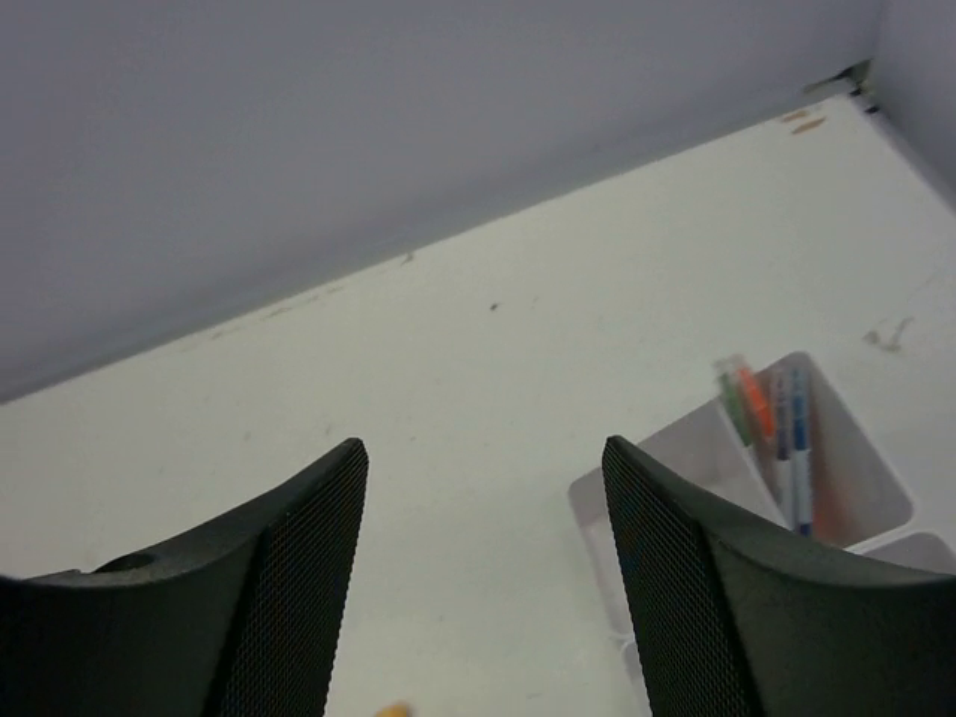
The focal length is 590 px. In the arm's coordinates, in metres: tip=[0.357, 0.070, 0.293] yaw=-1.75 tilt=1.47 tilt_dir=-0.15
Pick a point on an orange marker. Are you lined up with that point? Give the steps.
Orange marker: pixel (755, 399)
Spot straight below the gripper: (632, 627)
Error right in the picture ≈ 0.089 m
Error up in the picture ≈ 0.086 m
Picture right, in the arm's axes = (cos(yaw), sin(yaw)) = (cos(-1.75), sin(-1.75)) = (-0.178, -0.984)
Picture up, in the arm's axes = (-sin(yaw), cos(yaw)) = (0.984, -0.178)
Move = error right × picture right + error up × picture up = 0.089 × (-0.178, -0.984) + 0.086 × (0.984, -0.178) = (0.069, -0.103) m
Target = tip + move = (0.357, 0.070) + (0.069, -0.103) = (0.426, -0.033) m
Distance to move = √(0.069² + (-0.103)²) = 0.124 m
Lined up (within 0.02 m)? 0.124 ≥ 0.02, so no
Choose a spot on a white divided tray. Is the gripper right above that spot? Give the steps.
White divided tray: pixel (861, 501)
Spot straight below the gripper: (632, 627)
Error right in the picture ≈ 0.128 m
Error up in the picture ≈ 0.034 m
Picture right, in the arm's axes = (cos(yaw), sin(yaw)) = (cos(-1.75), sin(-1.75)) = (-0.178, -0.984)
Picture up, in the arm's axes = (-sin(yaw), cos(yaw)) = (0.984, -0.178)
Move = error right × picture right + error up × picture up = 0.128 × (-0.178, -0.984) + 0.034 × (0.984, -0.178) = (0.011, -0.132) m
Target = tip + move = (0.357, 0.070) + (0.011, -0.132) = (0.368, -0.062) m
Distance to move = √(0.011² + (-0.132)²) = 0.132 m
Lined up (within 0.02 m)? 0.132 ≥ 0.02, so no
